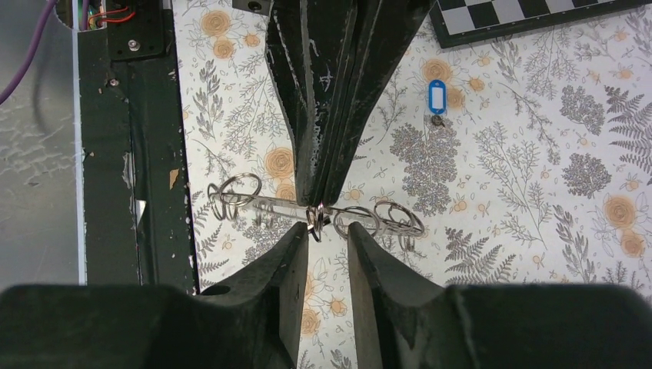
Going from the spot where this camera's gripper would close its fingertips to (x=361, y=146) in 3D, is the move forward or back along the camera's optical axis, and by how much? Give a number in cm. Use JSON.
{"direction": "forward", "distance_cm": 26.8}

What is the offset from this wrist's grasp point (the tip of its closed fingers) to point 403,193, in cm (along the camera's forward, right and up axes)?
(25.8, 9.2, 1.2)

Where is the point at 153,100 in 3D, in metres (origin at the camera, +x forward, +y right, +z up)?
(0.419, -0.223, 0.112)

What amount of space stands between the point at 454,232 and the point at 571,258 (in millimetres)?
147

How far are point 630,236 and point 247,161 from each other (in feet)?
1.580

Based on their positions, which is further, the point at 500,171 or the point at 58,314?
the point at 500,171

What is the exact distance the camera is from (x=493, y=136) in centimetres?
42.5

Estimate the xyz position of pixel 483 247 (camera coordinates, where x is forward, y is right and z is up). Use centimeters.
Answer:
(39.8, 18.5, -7.2)

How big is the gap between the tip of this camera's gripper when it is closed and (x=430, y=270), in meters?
0.282

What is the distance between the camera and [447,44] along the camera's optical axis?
0.436m

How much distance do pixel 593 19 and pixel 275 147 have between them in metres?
0.479

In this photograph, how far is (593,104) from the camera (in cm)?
43.8

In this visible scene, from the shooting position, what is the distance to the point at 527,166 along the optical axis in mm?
419

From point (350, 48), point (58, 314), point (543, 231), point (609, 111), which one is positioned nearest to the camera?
point (58, 314)

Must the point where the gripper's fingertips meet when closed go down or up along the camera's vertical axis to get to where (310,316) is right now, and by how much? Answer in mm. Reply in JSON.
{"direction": "down", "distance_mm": 127}

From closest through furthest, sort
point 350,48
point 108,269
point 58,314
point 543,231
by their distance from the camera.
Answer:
point 58,314, point 350,48, point 108,269, point 543,231

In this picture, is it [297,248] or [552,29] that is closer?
[297,248]

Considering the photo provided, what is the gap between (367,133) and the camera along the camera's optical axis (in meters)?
0.421

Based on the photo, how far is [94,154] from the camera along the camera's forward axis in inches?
15.82

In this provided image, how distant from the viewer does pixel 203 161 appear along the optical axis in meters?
0.408

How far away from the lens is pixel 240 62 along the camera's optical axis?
1.426 feet

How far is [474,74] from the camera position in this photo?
441 millimetres

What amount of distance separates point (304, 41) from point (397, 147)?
1.066ft

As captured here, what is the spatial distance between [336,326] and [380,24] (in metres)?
0.342

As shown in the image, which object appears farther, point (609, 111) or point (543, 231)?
point (609, 111)

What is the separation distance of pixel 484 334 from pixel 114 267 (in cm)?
44.1

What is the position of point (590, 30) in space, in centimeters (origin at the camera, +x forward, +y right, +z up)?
(46.0, 36.6, 22.1)
